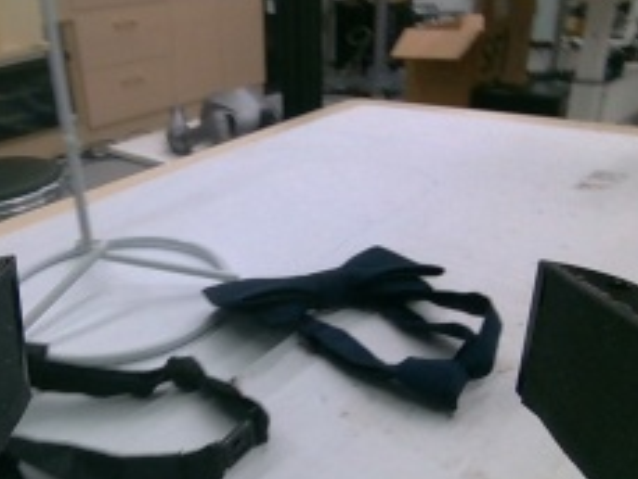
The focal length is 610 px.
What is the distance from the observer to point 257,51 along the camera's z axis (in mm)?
3582

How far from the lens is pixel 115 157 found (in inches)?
107.90

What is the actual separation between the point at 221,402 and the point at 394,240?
18.6 centimetres

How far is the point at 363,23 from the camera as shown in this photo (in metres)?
3.85

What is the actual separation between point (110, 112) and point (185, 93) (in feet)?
1.59

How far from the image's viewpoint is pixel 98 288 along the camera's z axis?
0.34m

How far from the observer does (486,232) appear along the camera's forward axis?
1.335ft

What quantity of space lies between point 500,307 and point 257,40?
3.48m

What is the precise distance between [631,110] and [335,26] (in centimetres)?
207.6

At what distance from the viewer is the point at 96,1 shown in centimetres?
268.0

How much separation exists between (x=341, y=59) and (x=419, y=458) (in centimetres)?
392.9

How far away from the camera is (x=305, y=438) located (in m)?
0.23

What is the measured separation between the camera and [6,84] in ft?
8.28

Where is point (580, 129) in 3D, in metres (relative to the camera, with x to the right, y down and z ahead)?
(0.242, -0.104, 0.626)

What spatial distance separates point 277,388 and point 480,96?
217.2cm

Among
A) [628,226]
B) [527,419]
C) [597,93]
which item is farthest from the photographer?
[597,93]

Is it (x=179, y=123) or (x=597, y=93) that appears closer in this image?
(x=597, y=93)

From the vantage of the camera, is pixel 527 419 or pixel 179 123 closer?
pixel 527 419

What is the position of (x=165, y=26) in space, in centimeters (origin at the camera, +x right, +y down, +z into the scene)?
(-78.4, -108.8, 302.3)

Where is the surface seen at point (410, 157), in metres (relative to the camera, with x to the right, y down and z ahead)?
(0.076, -0.071, 0.550)

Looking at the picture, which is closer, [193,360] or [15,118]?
[193,360]

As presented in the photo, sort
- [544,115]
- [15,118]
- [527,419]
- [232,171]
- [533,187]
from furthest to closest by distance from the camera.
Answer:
[15,118] → [544,115] → [232,171] → [533,187] → [527,419]

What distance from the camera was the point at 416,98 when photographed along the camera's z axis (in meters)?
2.44
